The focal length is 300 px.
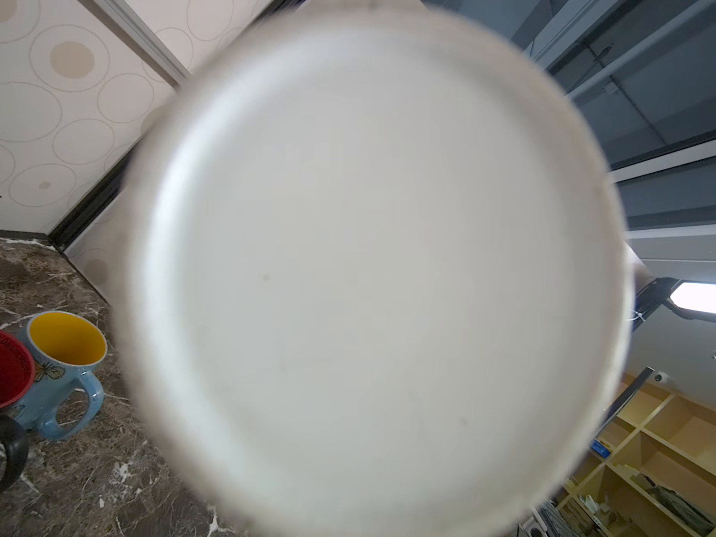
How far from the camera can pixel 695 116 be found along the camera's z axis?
2067mm

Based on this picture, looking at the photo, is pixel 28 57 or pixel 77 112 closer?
pixel 28 57

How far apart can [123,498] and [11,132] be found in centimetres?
54.7

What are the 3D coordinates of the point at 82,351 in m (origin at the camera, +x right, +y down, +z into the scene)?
(-0.372, 0.104, 0.398)

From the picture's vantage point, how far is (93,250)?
0.688 metres

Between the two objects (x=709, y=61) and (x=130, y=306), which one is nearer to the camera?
(x=130, y=306)

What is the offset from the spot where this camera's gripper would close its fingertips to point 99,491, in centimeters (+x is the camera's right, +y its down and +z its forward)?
(-33.5, 22.0, 29.0)

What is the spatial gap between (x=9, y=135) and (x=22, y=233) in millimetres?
211

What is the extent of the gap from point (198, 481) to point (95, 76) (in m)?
0.688

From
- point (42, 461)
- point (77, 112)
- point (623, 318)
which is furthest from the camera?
point (77, 112)

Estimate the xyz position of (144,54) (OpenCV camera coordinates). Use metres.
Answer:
(-0.373, -0.349, 0.518)

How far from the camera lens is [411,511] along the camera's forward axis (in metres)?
0.071

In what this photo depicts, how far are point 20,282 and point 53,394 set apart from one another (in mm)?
282

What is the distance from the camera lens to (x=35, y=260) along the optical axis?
55.2cm

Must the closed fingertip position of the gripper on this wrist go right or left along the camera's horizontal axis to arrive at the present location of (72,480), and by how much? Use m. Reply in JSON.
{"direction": "left", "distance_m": 0.357}

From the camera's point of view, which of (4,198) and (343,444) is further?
(4,198)

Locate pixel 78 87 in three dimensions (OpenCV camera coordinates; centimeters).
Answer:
(-46.3, -28.0, 49.1)

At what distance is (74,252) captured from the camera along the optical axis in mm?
684

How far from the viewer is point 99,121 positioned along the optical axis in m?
0.558

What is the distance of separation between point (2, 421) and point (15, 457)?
3.3cm

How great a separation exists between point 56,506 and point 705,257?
10.531 ft

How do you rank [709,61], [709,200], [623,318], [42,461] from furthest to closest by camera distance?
[709,200] → [709,61] → [42,461] → [623,318]

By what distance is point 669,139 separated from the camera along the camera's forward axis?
226.8cm

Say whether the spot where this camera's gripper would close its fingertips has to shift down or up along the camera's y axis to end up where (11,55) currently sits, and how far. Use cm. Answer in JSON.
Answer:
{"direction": "up", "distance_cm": 32.2}

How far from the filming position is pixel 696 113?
2.047 m

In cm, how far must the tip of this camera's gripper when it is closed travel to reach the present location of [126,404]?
58.1

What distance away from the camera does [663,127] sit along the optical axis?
224.5 cm
